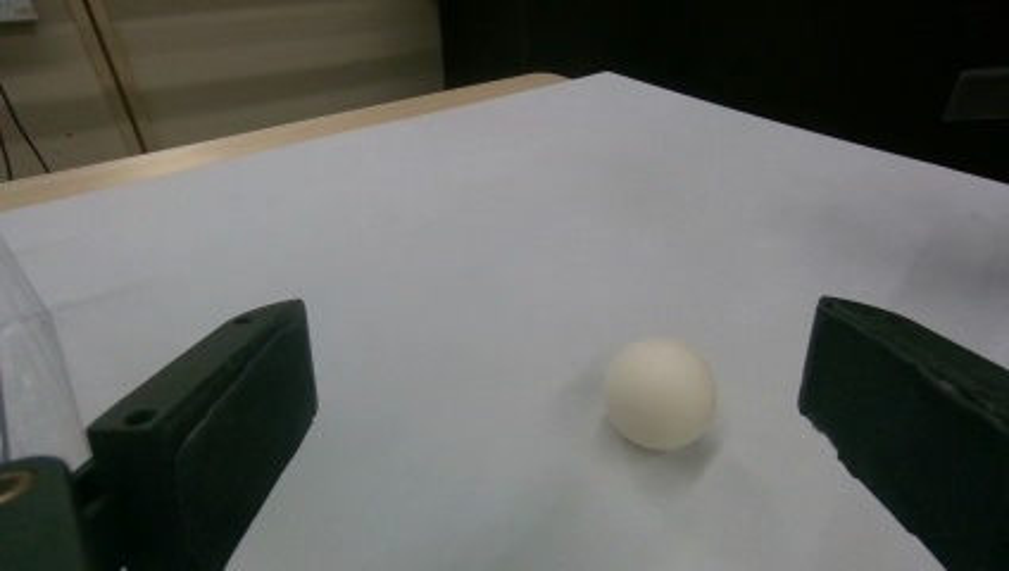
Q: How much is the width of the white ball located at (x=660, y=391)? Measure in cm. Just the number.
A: 3.8
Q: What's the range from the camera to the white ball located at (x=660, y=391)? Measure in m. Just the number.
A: 0.175
